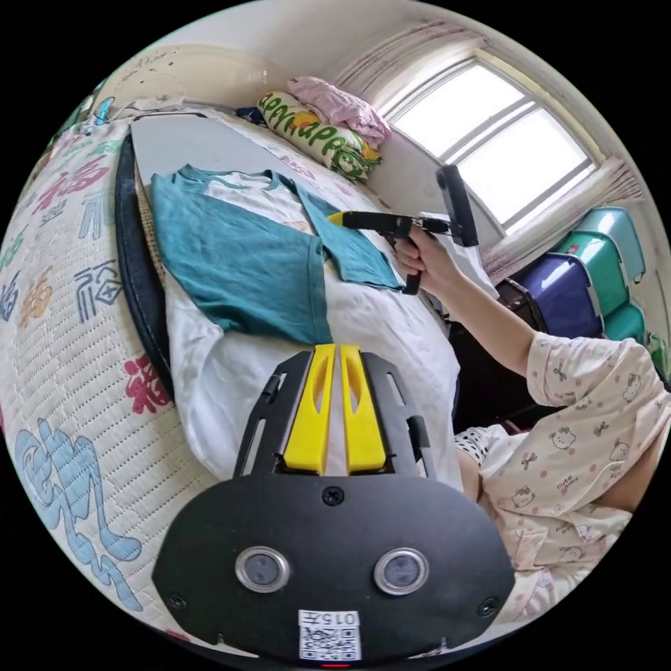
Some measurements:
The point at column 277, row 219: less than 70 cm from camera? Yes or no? yes
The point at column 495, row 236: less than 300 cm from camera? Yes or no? yes
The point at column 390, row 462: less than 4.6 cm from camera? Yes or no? no
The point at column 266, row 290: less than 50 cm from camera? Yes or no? yes
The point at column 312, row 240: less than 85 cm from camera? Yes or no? yes
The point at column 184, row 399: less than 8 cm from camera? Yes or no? no
